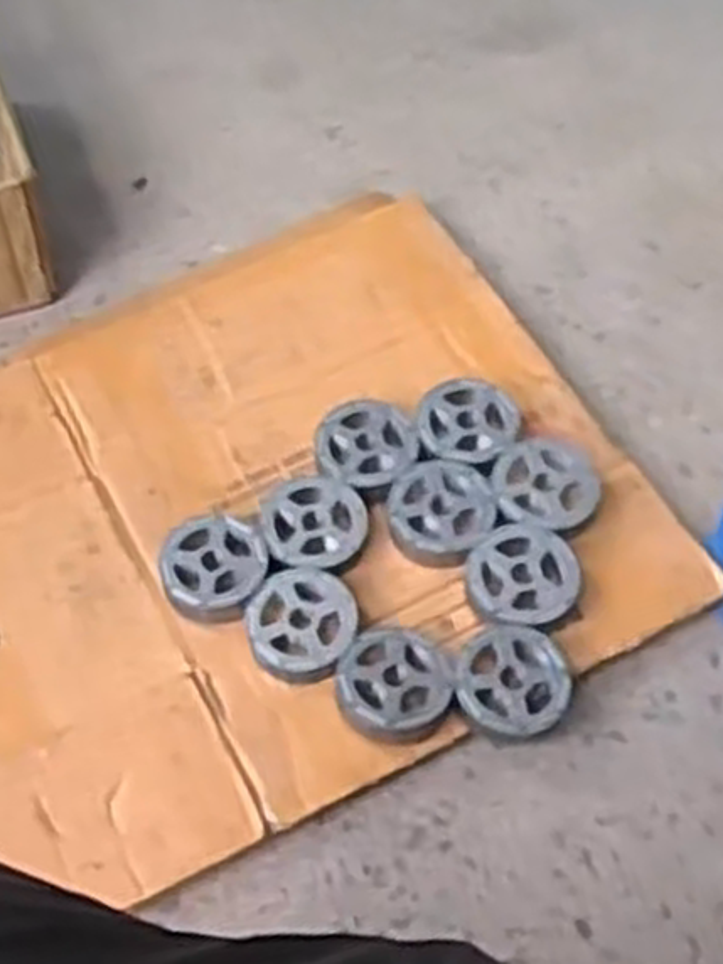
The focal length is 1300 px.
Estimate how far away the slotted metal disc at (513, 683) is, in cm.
89.2
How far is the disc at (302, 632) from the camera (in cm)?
92.6
